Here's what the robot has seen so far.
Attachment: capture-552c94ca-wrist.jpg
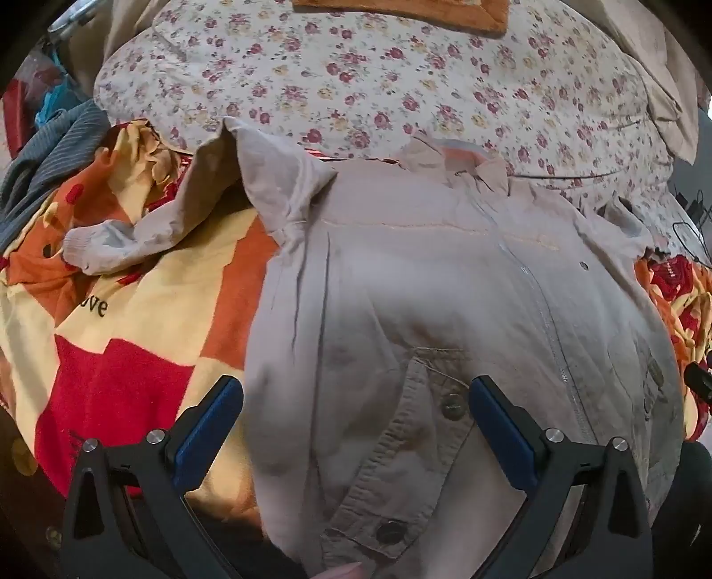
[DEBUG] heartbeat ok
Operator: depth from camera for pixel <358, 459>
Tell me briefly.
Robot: Maybe 12.7 cm.
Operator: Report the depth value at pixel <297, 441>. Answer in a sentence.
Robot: The depth is 12.8 cm.
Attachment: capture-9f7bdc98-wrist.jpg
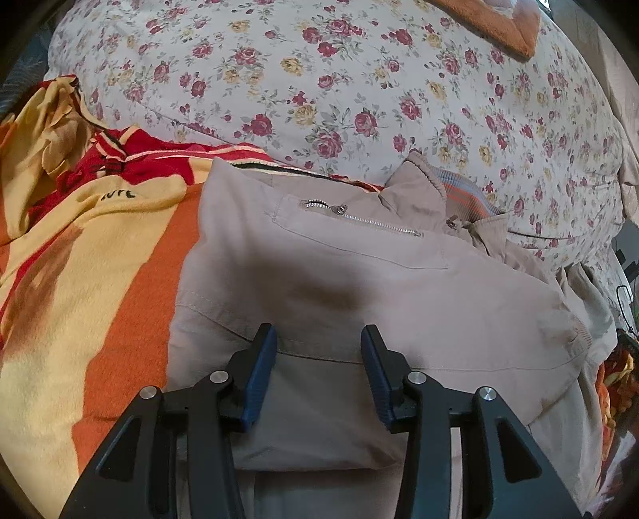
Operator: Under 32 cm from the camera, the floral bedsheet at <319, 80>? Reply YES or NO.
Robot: YES
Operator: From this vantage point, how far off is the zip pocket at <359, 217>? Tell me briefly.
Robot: About 18.8 cm from the camera.
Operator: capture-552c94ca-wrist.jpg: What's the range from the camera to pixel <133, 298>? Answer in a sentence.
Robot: It's 17.0 cm away.
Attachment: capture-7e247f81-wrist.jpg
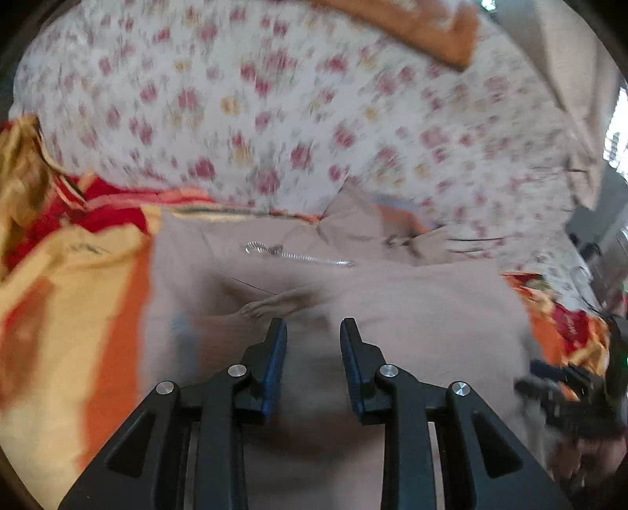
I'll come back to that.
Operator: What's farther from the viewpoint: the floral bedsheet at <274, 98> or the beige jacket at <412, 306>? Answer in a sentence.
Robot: The floral bedsheet lies farther out.
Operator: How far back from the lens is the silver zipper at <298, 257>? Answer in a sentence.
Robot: That's 21.0 cm.
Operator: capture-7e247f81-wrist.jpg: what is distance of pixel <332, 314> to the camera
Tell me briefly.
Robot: Roughly 16.2 cm.
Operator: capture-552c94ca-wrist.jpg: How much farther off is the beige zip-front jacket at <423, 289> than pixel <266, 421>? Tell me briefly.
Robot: 7.1 cm behind.
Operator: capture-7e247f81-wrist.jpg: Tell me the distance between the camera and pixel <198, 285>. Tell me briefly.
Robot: Looks like 15.0 cm.
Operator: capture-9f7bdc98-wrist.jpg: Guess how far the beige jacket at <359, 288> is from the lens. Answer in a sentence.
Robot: I'd say 13.9 cm.
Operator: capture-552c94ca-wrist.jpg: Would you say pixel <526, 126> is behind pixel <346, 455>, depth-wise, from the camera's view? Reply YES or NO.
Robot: YES
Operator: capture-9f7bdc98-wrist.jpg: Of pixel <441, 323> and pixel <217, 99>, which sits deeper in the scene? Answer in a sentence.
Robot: Pixel <217, 99>, it's more distant.
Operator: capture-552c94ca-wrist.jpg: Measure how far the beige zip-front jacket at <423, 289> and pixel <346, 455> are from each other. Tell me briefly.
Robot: About 12.9 cm.
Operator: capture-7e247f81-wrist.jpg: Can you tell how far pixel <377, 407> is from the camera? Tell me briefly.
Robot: Close to 6.6 cm.
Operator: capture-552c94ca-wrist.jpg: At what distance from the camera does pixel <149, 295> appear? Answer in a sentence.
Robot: It's roughly 17.4 cm from the lens.
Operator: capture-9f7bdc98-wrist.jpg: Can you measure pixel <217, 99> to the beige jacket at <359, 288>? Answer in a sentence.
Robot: They're about 24.7 cm apart.
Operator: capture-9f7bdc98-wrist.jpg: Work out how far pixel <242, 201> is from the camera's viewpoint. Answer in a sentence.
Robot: Pixel <242, 201> sits about 14.7 cm away.
